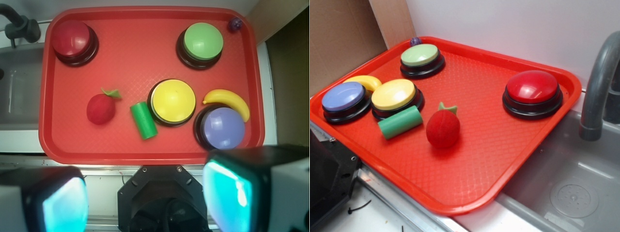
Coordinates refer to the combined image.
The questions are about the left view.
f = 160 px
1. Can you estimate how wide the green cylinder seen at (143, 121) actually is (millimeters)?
Just about 29 millimeters.
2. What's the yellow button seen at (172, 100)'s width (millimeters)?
73 millimeters or so.
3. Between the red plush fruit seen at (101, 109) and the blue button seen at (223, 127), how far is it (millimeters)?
It's about 197 millimeters.
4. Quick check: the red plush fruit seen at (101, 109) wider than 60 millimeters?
no
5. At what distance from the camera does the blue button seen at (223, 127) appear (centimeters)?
Around 25.2 centimeters.
